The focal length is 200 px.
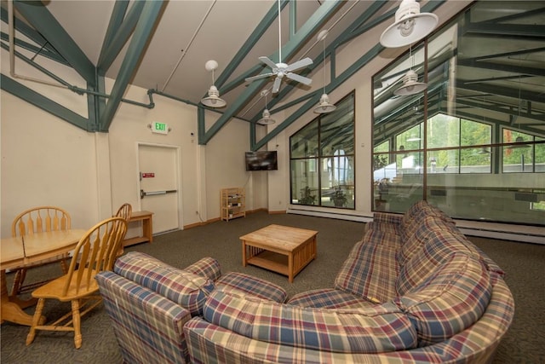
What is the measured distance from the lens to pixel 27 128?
2873 millimetres

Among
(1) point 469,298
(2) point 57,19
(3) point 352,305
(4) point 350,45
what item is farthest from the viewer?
(4) point 350,45

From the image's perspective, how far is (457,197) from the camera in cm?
425

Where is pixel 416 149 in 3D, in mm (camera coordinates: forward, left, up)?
(4609, -3322, 745)

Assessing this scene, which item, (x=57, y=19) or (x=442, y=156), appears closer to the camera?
(x=57, y=19)

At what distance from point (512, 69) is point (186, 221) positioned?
24.1 feet

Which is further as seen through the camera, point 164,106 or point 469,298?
point 164,106

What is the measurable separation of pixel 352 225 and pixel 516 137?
3397mm

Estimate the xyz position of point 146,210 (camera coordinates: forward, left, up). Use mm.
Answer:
(4199, 2651, -607)

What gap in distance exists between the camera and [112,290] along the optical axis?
3.59 feet

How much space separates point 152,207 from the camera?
4.39 metres

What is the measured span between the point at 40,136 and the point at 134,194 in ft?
5.15

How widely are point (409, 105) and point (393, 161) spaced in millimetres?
1331

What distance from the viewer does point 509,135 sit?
3.74 metres

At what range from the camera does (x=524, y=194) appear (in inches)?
145

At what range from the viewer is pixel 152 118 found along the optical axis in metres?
4.27

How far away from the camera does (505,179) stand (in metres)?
3.82

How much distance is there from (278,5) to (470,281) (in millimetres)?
4247

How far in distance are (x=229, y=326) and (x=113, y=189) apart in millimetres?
4115

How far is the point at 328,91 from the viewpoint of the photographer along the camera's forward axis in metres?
5.00

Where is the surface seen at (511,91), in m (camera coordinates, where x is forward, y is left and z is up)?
(3.74, -4.46, 1.69)

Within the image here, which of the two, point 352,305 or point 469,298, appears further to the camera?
point 352,305

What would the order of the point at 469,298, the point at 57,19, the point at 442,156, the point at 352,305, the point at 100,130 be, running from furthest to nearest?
the point at 442,156 > the point at 100,130 > the point at 57,19 > the point at 352,305 > the point at 469,298
